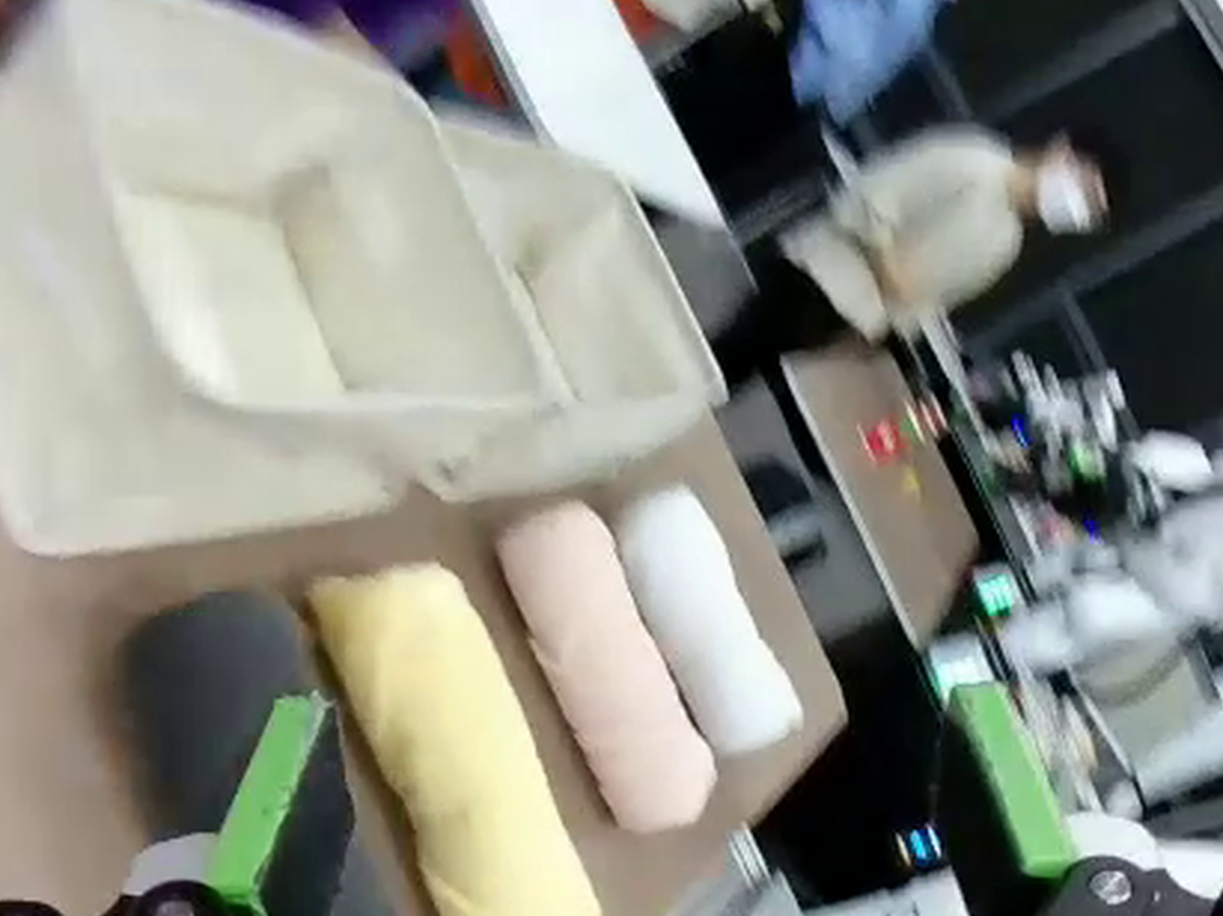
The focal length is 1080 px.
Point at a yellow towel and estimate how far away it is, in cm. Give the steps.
Position in the image: (403, 631)
Edge pixels: (401, 790), (530, 735)
Size in pixels = sqrt((530 - 401)^2 + (790 - 735)^2) = 140 px
Physical size: about 7.1 cm
Distance from the camera = focal length * physical size / size in pixels = 1080 * 7.1 / 140 = 54.8 cm
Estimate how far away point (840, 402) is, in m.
2.15
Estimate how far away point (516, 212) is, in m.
0.88
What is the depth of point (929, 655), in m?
1.96
